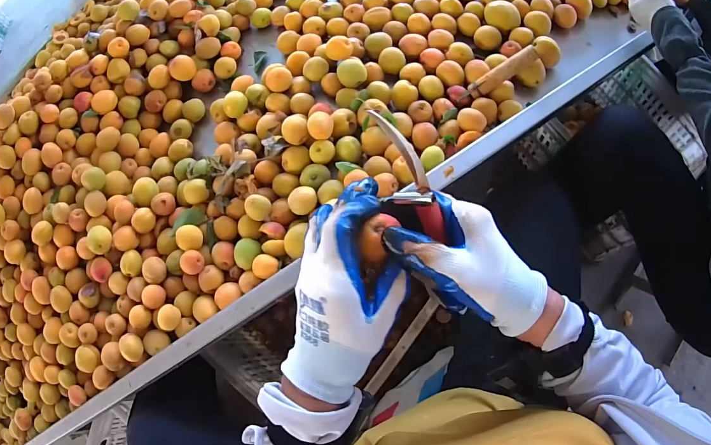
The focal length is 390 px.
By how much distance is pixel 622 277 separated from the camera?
791 mm

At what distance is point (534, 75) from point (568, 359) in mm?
399

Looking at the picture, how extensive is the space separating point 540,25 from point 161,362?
763mm

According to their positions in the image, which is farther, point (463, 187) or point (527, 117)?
point (463, 187)

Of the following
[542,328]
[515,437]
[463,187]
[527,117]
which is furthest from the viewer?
[463,187]

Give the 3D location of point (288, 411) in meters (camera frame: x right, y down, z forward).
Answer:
(-0.052, 0.147, 0.278)

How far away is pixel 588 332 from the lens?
0.288m

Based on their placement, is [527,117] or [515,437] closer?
[515,437]

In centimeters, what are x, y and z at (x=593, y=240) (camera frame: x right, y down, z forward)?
(53.7, 3.4, 76.3)

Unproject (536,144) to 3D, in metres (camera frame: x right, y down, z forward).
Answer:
(0.391, -0.171, 0.768)

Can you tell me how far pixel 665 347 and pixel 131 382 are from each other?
1.119 meters

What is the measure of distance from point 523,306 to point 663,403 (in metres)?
0.199

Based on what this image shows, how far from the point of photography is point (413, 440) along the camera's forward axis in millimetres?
325

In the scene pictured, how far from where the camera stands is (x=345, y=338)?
0.911 feet

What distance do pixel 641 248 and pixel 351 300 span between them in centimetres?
51.8

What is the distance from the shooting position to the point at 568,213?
47.8cm

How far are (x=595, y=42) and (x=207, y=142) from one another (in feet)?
2.291

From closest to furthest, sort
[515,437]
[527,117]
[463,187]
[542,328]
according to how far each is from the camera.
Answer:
[515,437]
[542,328]
[527,117]
[463,187]

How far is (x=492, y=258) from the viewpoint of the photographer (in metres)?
0.280

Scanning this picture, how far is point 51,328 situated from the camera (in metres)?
0.477

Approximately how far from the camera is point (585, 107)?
2.916 feet

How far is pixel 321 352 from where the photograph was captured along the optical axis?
0.908ft
